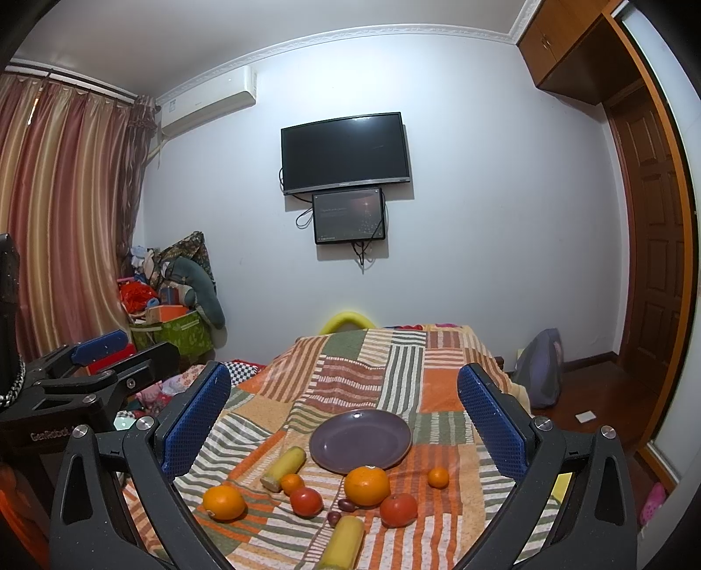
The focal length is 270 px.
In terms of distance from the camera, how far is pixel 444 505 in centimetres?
26.7

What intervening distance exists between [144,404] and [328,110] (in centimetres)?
183.2

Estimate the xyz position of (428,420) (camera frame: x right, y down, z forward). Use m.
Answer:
(0.177, 0.268, 0.498)

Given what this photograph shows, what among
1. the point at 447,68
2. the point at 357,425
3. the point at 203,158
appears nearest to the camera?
the point at 357,425

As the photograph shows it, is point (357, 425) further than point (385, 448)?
Yes

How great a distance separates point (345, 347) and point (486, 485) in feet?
1.871

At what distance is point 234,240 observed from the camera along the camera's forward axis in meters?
1.647

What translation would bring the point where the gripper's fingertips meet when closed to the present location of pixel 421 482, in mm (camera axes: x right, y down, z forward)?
(121, 262, 203)

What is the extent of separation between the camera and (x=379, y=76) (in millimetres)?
1310

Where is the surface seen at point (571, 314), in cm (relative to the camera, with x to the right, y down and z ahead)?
(154.0, 15.8, 134.1)

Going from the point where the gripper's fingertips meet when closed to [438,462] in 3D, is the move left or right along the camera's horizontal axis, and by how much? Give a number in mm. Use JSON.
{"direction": "right", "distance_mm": 154}

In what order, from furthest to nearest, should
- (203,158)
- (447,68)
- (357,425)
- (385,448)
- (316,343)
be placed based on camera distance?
(203,158) > (447,68) > (316,343) > (357,425) > (385,448)

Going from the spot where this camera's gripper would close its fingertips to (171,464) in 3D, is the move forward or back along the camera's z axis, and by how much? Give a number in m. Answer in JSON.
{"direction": "back", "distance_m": 0.067}

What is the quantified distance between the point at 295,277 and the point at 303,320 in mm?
265

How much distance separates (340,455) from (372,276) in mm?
1190

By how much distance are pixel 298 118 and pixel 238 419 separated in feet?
5.427

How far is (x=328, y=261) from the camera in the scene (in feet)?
5.144

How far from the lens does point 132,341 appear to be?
1.365 m

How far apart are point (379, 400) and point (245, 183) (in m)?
1.528

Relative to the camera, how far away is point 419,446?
0.417m

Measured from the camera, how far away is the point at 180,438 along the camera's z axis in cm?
7.1

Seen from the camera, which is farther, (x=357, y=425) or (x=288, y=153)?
(x=288, y=153)

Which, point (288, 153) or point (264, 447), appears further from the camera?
point (288, 153)

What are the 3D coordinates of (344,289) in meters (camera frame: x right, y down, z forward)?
(0.008, -0.009, 1.577)

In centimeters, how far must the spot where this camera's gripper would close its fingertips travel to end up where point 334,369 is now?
62.0

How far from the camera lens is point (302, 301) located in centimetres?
163.3

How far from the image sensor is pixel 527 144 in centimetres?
122.0
